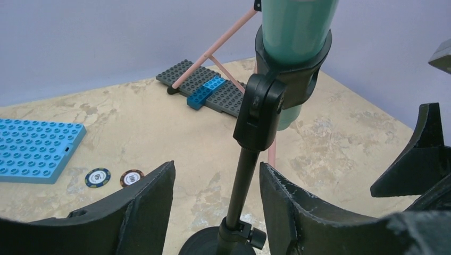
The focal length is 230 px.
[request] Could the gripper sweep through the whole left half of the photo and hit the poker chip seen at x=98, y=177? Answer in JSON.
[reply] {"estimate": "yes"}
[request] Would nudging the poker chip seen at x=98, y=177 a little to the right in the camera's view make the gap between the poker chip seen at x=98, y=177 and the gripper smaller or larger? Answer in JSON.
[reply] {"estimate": "smaller"}
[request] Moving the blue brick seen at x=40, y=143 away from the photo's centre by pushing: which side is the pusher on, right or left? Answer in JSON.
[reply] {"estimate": "right"}
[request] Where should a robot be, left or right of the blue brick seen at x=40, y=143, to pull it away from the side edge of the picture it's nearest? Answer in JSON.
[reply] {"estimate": "right"}
